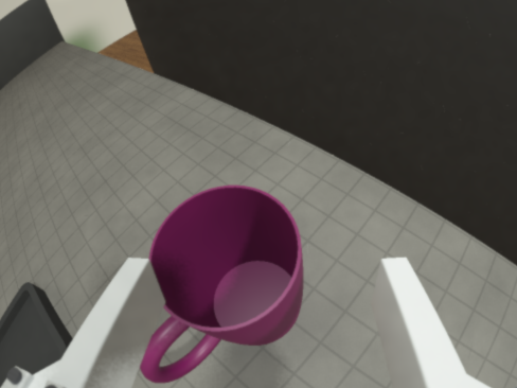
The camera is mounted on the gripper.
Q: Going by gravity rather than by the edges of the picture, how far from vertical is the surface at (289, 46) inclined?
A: 0°
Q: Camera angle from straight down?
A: 38°
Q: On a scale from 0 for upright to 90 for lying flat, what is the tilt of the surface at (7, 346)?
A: 90°
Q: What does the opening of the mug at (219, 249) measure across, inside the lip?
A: 7cm
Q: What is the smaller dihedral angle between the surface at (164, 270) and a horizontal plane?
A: 89°
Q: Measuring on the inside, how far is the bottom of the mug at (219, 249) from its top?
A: 8cm
